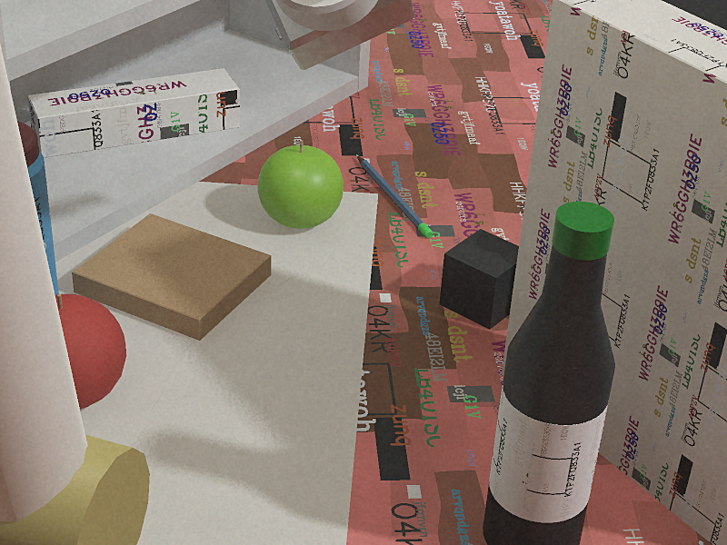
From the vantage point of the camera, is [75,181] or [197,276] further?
[75,181]

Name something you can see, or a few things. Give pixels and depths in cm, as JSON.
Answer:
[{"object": "pencil", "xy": [395, 198], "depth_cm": 109.7}]

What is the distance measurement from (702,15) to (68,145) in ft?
7.66

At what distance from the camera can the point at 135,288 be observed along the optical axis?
0.95 meters

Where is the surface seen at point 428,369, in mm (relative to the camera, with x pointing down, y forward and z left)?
(69, 917, -47)

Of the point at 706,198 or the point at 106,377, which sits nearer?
the point at 706,198

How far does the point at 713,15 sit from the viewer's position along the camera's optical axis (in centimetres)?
311.5

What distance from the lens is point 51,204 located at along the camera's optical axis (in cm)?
104.4

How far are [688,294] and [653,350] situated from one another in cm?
5.3

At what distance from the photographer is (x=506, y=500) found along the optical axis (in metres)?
0.74

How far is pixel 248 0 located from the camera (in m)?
1.31

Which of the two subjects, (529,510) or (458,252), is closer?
(529,510)

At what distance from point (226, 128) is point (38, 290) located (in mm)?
714

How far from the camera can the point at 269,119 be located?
1.18 m

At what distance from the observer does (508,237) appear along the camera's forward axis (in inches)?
41.97

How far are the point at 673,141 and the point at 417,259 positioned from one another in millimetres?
354

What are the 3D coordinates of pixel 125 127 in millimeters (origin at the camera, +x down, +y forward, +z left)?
(-127, 1121, 209)

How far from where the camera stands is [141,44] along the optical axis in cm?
124.2
